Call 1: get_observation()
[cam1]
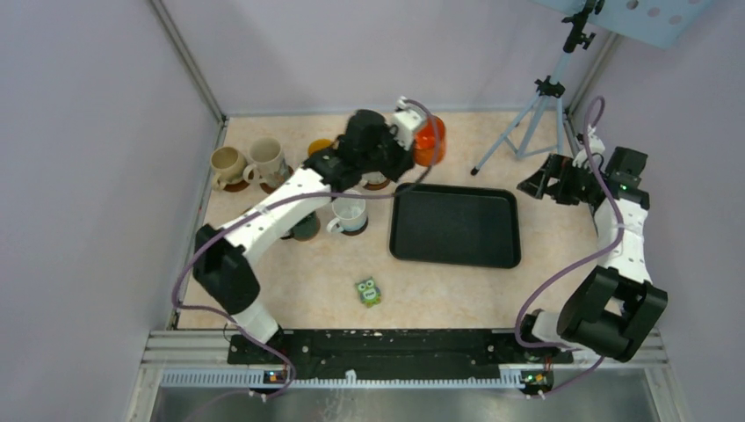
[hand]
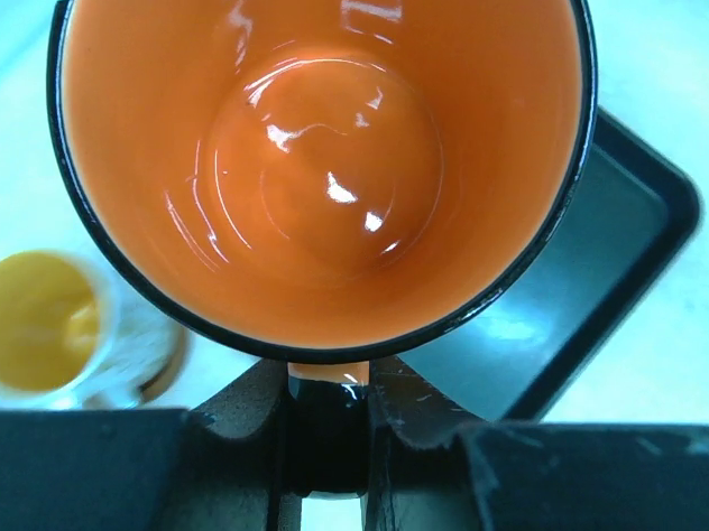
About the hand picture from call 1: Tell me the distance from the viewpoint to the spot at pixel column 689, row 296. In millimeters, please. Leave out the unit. 408
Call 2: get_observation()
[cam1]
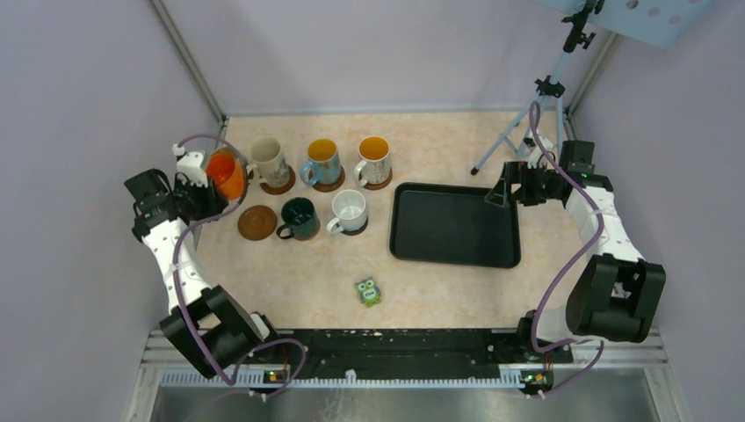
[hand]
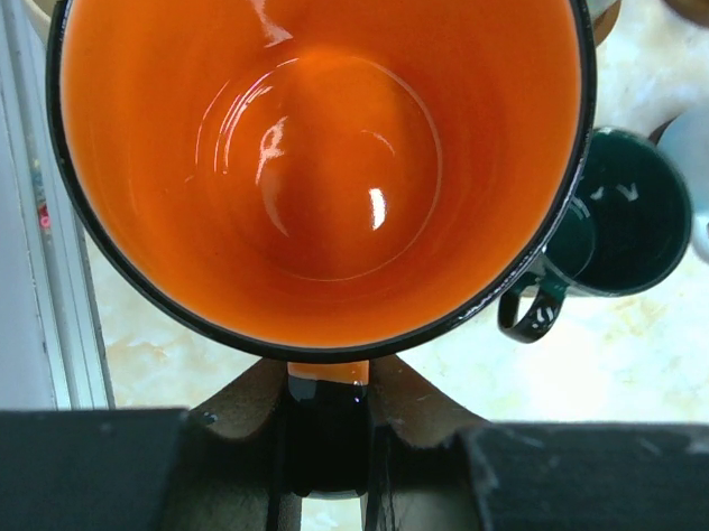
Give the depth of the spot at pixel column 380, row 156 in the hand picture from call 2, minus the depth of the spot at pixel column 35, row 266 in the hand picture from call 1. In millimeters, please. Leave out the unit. -136
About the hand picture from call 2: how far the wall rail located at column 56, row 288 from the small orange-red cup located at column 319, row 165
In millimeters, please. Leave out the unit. 272
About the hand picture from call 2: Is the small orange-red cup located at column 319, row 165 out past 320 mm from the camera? No
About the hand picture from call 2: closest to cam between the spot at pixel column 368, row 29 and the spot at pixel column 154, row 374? spot at pixel column 368, row 29
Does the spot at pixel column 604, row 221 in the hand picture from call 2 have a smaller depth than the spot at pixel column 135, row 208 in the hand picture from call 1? No
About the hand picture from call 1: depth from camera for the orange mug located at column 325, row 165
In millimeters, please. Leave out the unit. 142
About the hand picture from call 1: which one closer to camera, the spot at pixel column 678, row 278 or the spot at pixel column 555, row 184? spot at pixel column 555, row 184
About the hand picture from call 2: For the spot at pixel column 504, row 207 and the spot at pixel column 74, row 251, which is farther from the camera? spot at pixel column 74, row 251
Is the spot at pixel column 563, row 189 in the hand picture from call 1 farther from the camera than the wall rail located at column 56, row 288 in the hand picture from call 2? No
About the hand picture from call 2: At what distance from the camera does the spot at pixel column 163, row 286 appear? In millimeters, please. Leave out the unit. 79
